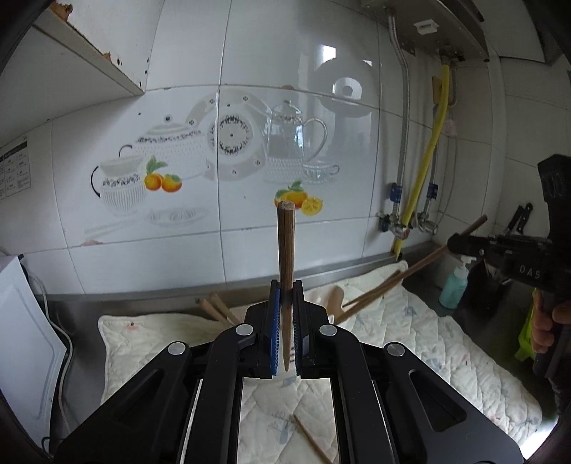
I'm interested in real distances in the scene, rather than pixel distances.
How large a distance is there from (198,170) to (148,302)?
0.870 ft

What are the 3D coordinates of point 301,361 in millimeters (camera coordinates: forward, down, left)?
(64, 44, -5)

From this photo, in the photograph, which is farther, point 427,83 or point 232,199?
point 427,83

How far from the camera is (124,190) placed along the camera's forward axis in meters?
0.286

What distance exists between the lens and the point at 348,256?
20.30 inches

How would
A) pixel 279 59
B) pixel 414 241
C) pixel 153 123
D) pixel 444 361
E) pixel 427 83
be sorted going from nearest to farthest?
pixel 153 123 → pixel 279 59 → pixel 444 361 → pixel 427 83 → pixel 414 241

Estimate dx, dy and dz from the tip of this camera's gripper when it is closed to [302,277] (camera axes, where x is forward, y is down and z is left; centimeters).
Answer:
(32.9, 6.4, -3.0)

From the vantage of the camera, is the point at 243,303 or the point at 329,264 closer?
the point at 243,303

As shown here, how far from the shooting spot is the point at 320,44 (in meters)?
0.306

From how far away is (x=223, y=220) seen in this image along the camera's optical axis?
374 mm

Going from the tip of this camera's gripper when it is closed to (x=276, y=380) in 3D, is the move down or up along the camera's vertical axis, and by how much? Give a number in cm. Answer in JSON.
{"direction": "down", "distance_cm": 23.0}

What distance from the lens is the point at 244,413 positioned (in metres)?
0.254

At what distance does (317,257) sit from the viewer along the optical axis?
0.481 meters

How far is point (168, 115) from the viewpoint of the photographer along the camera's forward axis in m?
0.273

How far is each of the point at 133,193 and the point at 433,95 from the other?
0.761 metres

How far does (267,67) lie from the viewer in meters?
0.298

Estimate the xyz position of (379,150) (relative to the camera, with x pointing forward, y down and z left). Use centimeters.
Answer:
(43.9, -17.9, -20.5)

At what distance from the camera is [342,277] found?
497 mm

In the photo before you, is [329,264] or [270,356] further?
[329,264]

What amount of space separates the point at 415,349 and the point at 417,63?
0.718 meters

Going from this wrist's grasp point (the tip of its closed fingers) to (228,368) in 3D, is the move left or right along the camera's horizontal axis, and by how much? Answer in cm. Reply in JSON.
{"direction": "left", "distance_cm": 1.7}

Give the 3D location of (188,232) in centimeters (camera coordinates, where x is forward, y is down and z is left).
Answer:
(35.7, 0.4, 17.3)

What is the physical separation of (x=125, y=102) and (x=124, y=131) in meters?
0.050

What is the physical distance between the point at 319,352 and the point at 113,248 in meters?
0.407

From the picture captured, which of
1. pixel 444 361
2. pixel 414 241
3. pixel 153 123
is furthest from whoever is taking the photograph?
pixel 414 241

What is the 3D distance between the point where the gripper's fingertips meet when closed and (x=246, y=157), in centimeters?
27.7

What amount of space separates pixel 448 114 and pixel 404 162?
292 millimetres
